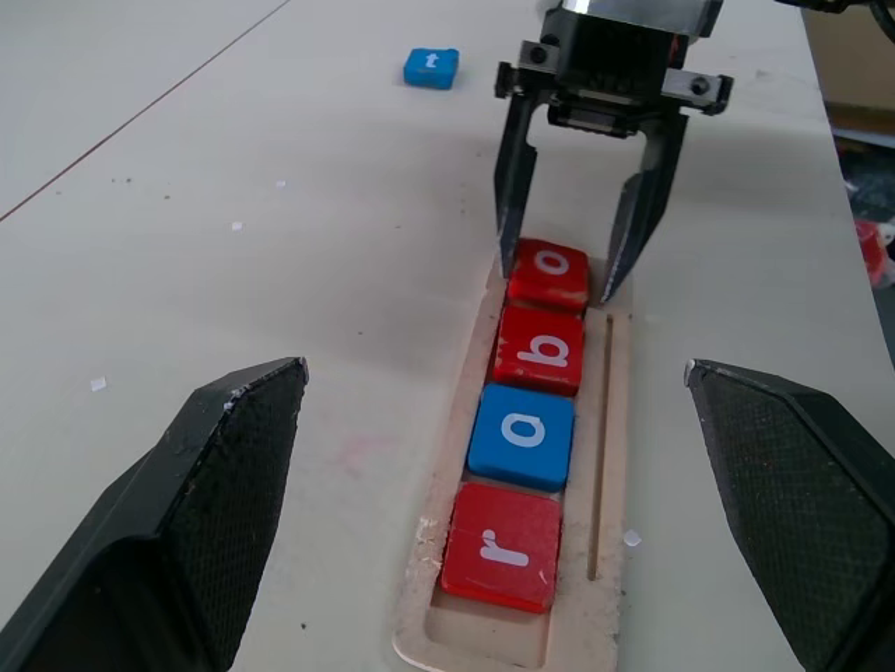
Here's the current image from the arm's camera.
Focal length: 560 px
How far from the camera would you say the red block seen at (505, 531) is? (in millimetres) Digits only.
159
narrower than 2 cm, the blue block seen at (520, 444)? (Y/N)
N
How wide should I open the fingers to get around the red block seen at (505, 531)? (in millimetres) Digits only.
30
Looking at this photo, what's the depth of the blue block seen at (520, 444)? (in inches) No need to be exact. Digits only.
7
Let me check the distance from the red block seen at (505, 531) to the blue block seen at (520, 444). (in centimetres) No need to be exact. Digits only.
3
